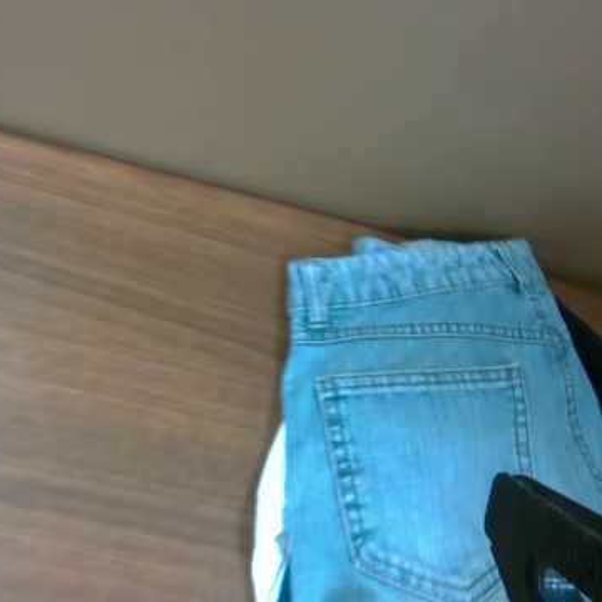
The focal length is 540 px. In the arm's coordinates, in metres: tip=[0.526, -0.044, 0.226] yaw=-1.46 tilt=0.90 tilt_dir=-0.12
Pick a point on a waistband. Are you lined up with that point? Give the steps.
Waistband: at (423, 266)
Spot straight below the gripper: (121, 534)
Offset right in the image ≈ 0.188 m
Offset up in the image ≈ 0.175 m
Image right, in the arm's axes = (cos(yaw), sin(yaw)) = (cos(-1.46), sin(-1.46)) = (0.111, -0.994)
Image up, in the arm's axes = (-sin(yaw), cos(yaw)) = (0.994, 0.111)
Move = offset right · image right + offset up · image up = 0.188 · (0.111, -0.994) + 0.175 · (0.994, 0.111) = (0.195, -0.167) m
Goal = tip + move = (0.526, -0.044) + (0.195, -0.167) = (0.721, -0.211) m
Distance to move = √(0.195² + (-0.167)²) = 0.257 m
Lined up (within 0.02 m)? 0.257 ≥ 0.02, so no
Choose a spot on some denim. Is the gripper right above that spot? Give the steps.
Denim: at (438, 398)
Spot straight below the gripper: (121, 534)
Offset right in the image ≈ 0.177 m
Offset up in the image ≈ 0.077 m
Image right, in the arm's axes = (cos(yaw), sin(yaw)) = (cos(-1.46), sin(-1.46)) = (0.111, -0.994)
Image up, in the arm's axes = (-sin(yaw), cos(yaw)) = (0.994, 0.111)
Move = offset right · image right + offset up · image up = 0.177 · (0.111, -0.994) + 0.077 · (0.994, 0.111) = (0.096, -0.167) m
Goal = tip + move = (0.526, -0.044) + (0.096, -0.167) = (0.622, -0.211) m
Distance to move = √(0.096² + (-0.167)²) = 0.193 m
Lined up (within 0.02 m)? 0.193 ≥ 0.02, so no
